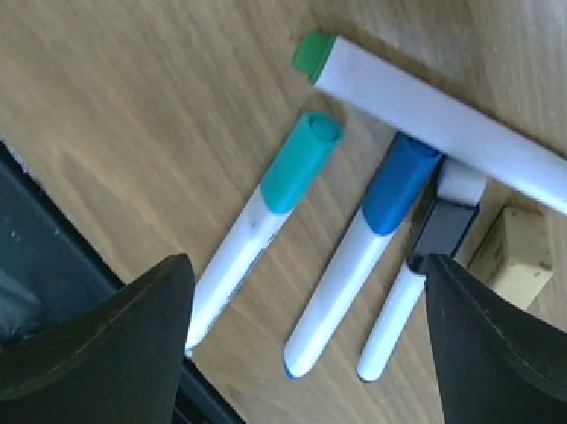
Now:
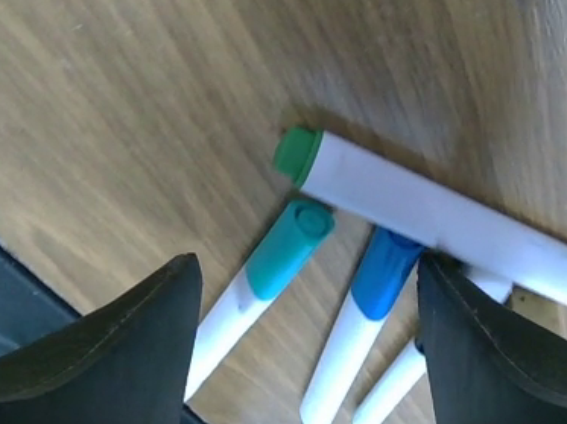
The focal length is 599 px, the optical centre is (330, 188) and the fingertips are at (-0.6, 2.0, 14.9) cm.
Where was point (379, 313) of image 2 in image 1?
[385, 229]
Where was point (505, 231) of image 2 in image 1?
[497, 133]
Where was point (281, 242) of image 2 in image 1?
[295, 154]
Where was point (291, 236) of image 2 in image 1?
[304, 144]
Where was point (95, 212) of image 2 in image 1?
[123, 133]
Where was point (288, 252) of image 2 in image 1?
[301, 161]
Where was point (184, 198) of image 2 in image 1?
[207, 114]
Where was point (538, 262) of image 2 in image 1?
[527, 164]
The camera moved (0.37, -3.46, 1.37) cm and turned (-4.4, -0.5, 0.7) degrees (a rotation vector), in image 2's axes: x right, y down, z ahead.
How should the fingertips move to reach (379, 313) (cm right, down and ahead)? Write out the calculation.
Same point in image 1: (385, 229)
Lens distortion: small
With the camera's turn undone = (385, 229) rotated by (4.4, 0.5, -0.7) degrees = (390, 182)
Parallax in y = 182 - 313 = -131 px
Pixels from centre = 182 - 188 = -6 px
Depth = (focal length × move down - pixels from centre × move ahead) / parallax = (599 × (-3.46) - (-6) × 1.37) / (-131) = (-2072.54 - (-8.22)) / (-131) = -2064.32 / (-131) = 15.8 cm
Right of the camera = (x - centre x) × depth / focal length = (379 - 330) × 15.8 / 599 = 1.3 cm
Down from the camera = (y - centre y) × depth / focal length = (313 - 188) × 15.8 / 599 = 3.3 cm
Offset = (right, down, depth) - fingertips = (1.3, 3.3, 15.8) - (-0.6, 2.0, 14.9) = (1.9, 1.3, 0.9) cm
Between the fingers? maybe
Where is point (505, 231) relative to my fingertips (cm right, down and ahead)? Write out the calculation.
Same point in image 1: (497, 133)
Lens distortion: small
With the camera's turn undone = (497, 133) rotated by (4.4, 0.5, -0.7) degrees = (503, 84)
Parallax in y = 84 - 231 = -147 px
Pixels from centre = 84 - 188 = -104 px
Depth = (focal length × move down - pixels from centre × move ahead) / parallax = (599 × (-3.46) - (-104) × 1.37) / (-147) = (-2072.54 - (-142.48)) / (-147) = -1930.06 / (-147) = 13.1 cm
Right of the camera = (x - centre x) × depth / focal length = (505 - 330) × 13.1 / 599 = 3.8 cm
Down from the camera = (y - centre y) × depth / focal length = (231 - 188) × 13.1 / 599 = 0.9 cm
Offset = (right, down, depth) - fingertips = (3.8, 0.9, 13.1) - (-0.6, 2.0, 14.9) = (4.4, -1.1, -1.8) cm
Between the fingers? no
